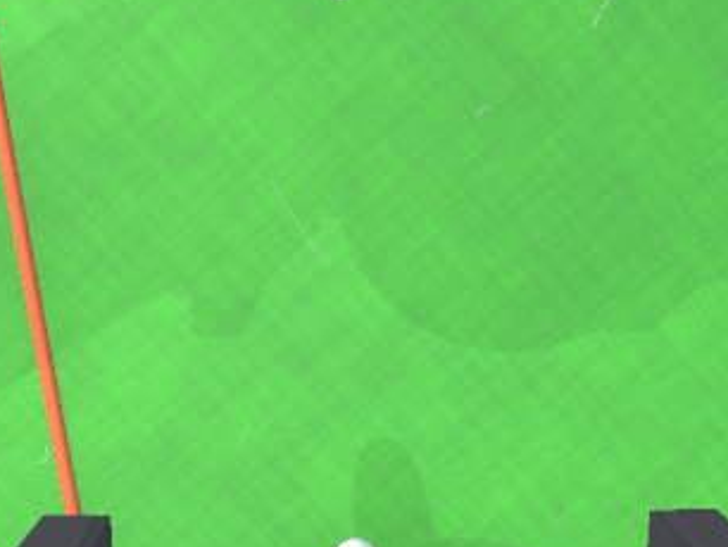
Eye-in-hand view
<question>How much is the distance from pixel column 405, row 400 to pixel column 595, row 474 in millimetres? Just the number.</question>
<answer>55</answer>
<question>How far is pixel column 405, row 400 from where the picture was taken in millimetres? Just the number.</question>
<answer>257</answer>
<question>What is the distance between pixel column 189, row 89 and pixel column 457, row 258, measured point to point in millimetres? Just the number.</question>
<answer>80</answer>
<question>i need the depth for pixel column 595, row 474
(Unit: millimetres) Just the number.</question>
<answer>263</answer>
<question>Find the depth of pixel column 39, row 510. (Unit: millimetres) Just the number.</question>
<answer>256</answer>
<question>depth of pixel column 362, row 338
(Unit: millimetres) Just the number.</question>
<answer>253</answer>
